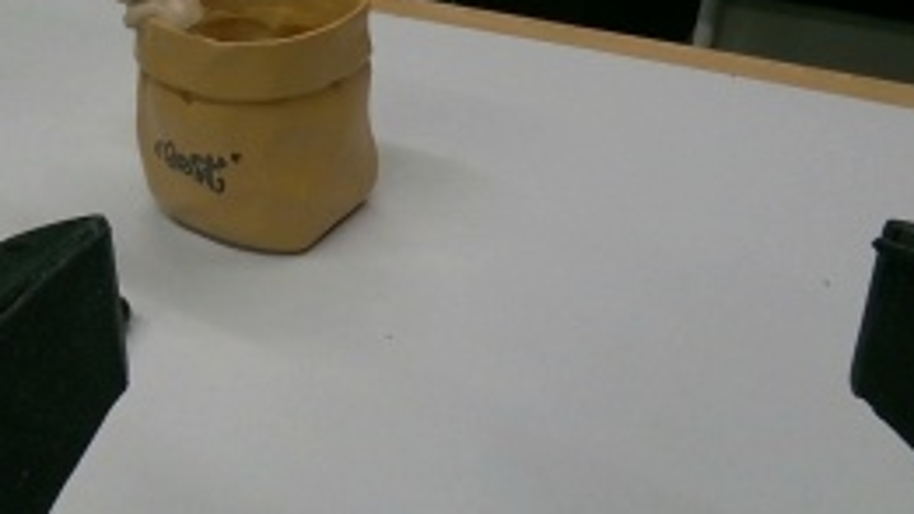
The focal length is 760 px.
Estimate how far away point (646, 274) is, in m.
0.253
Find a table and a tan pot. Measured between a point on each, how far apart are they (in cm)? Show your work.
Table: at (590, 358), depth ≈ 21.9 cm
Tan pot: at (257, 117), depth ≈ 23.2 cm
Difference in the image plane ≈ 12.1 cm
Depth difference = 23.2 − 21.9 = 1.3 cm
Straight-line distance = √(difference in the image plane² + depth difference²) = √(12.1² + 1.3²) = 12.2 cm
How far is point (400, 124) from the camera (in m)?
0.351
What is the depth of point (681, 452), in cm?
19.0
